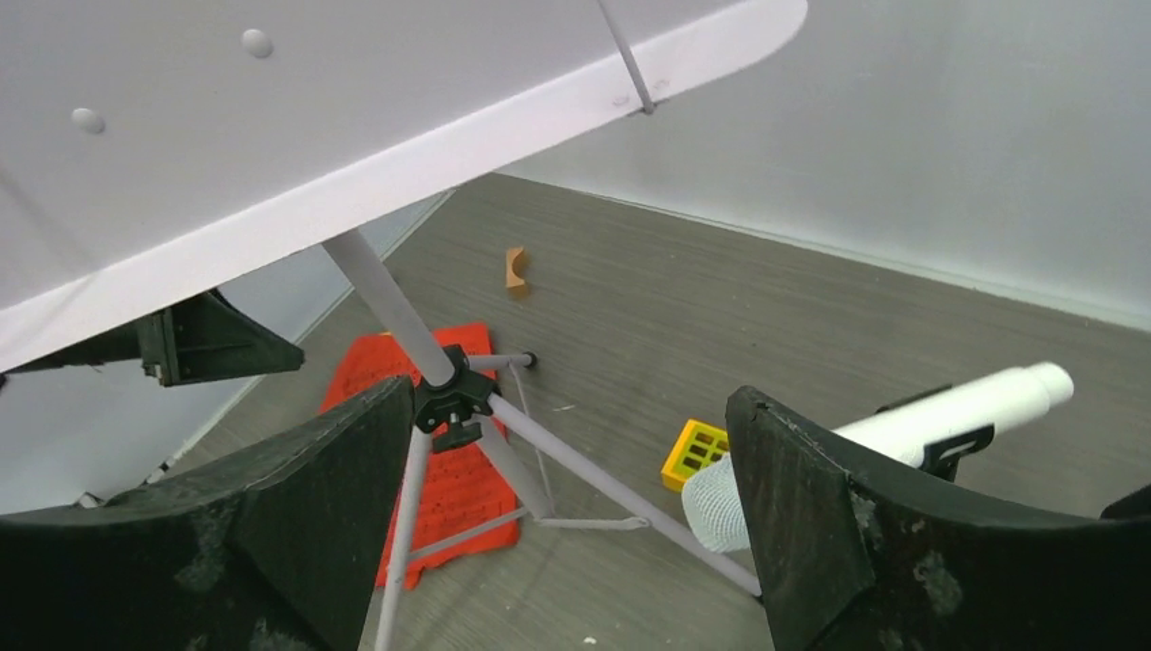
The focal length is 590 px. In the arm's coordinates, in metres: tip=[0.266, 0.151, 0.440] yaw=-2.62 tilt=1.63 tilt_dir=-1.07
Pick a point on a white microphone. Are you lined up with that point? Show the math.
White microphone: at (945, 423)
Going straight down, the gripper lands: below the image
Error right in the image ≈ 0.161 m
Error up in the image ≈ 0.086 m
Image right, in the arm's axes = (cos(yaw), sin(yaw)) = (cos(-2.62), sin(-2.62)) = (-0.867, -0.498)
Image up, in the arm's axes = (-sin(yaw), cos(yaw)) = (0.498, -0.867)
Move = error right * image right + error up * image up = 0.161 * (-0.867, -0.498) + 0.086 * (0.498, -0.867) = (-0.097, -0.155) m
Goal = tip + move = (0.266, 0.151) + (-0.097, -0.155) = (0.169, -0.004) m
Length of the move = sqrt((-0.097)^2 + (-0.155)^2) = 0.183 m
Lined up (within 0.02 m)? 0.183 >= 0.02, so no
